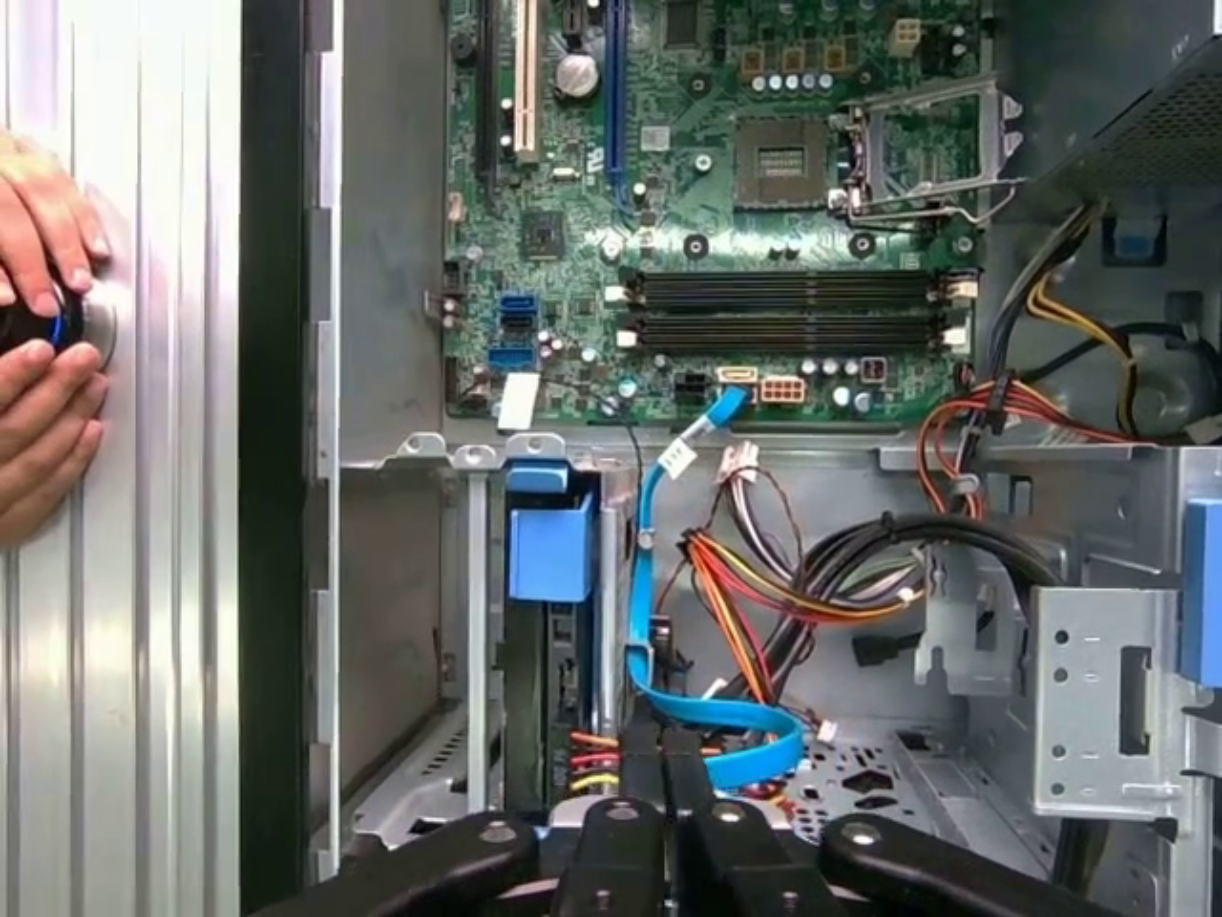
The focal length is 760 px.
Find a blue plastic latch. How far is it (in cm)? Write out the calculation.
Pixel: (554, 549)
Opposite edges: (551, 511), (551, 600)
Size in pixels = 600 − 511 = 89 px
Real size ≈ 2.6 cm
Distance = focal length × real size / size in pixels = 760 × 2.6 / 89 = 22.2 cm
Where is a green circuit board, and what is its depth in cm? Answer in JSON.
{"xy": [739, 90], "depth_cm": 34.5}
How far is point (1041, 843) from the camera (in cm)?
26.0
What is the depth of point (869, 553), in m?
0.309
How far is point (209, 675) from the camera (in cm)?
40.2
